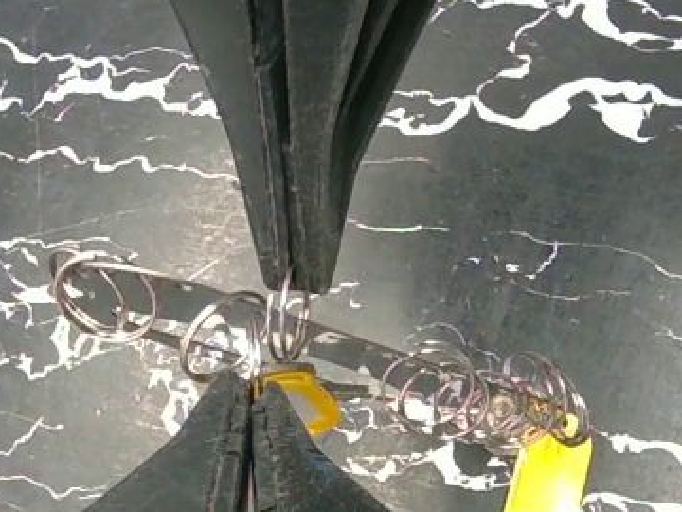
- Is the spot at column 527, row 279 more distant from the camera than 30 inches?
- no
- Along the viewing direction, how far away is the spot at column 29, row 241?
- 13.8 inches
- Okay, the spot at column 391, row 456 versus the spot at column 215, row 177: which one's closer to the camera?
- the spot at column 391, row 456
- farther from camera: the spot at column 470, row 135 than the spot at column 290, row 84?
- yes
- What distance separates the spot at column 358, row 16 from the camera?
- 5.2 inches
